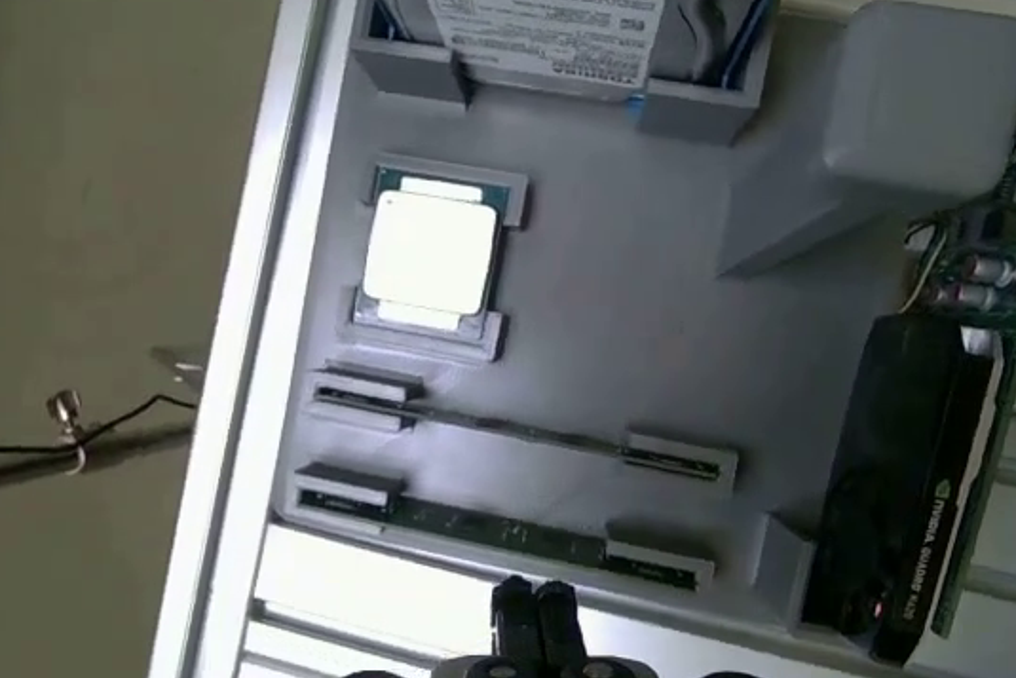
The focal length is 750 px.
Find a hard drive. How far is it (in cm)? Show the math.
Position in the image: (583, 18)
Endpoints: (388, 20), (758, 20)
Size in the image = 758 - 388 = 370 px
True size ≈ 10.4 cm
Distance from the camera = focal length · true size / size in the image = 750 · 10.4 / 370 = 21.1 cm
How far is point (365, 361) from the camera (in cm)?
27.3
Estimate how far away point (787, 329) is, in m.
0.253
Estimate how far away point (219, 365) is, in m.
0.287
